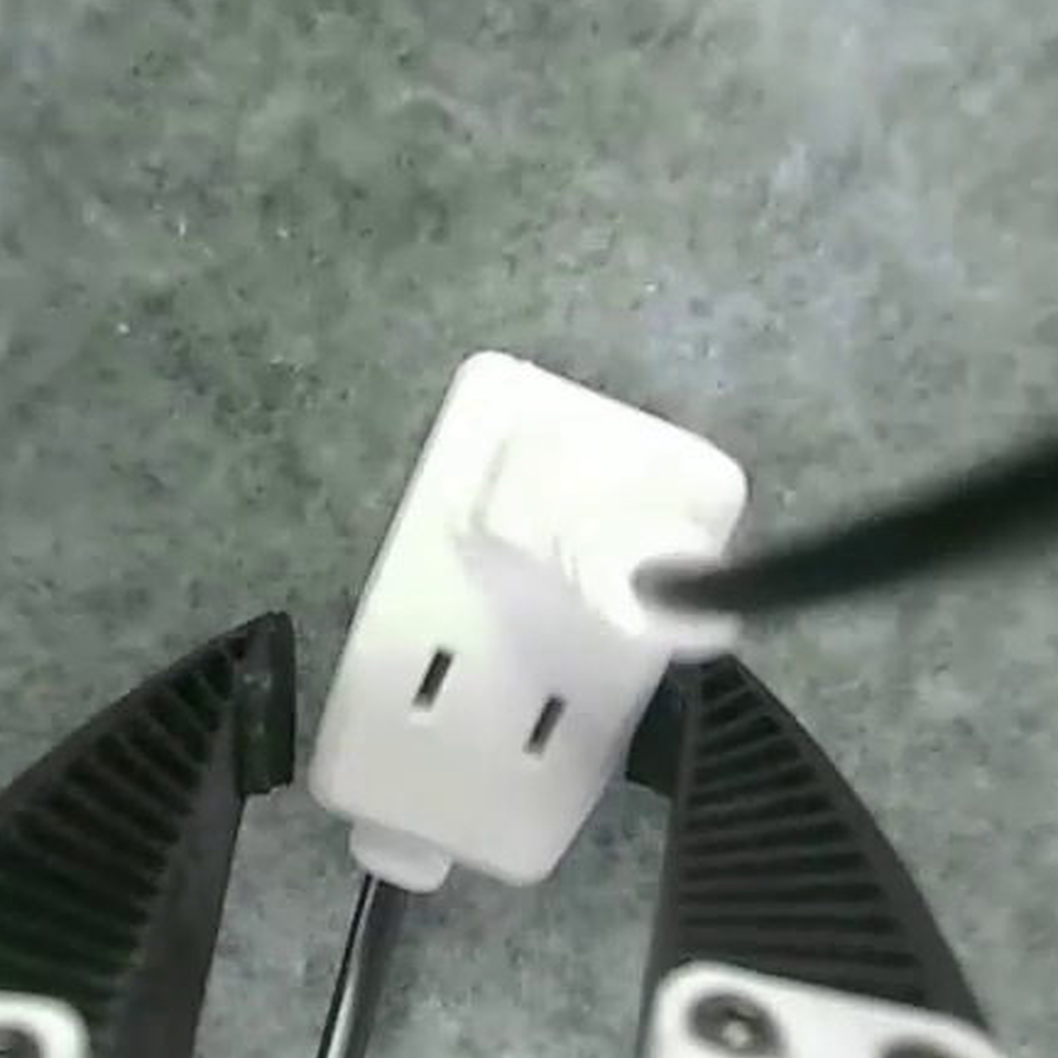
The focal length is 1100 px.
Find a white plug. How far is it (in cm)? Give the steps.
Location: (503, 662)
Endpoints: (369, 584), (644, 700)
Apparent size = √((644 - 369)² + (700 - 584)²) = 298 px
Actual size ≈ 3.1 cm
Distance from the camera = focal length · actual size / apparent size = 1100 · 3.1 / 298 = 11.4 cm
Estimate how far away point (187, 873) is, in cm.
9.2
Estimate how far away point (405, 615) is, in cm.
11.5
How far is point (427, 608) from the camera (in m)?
0.115
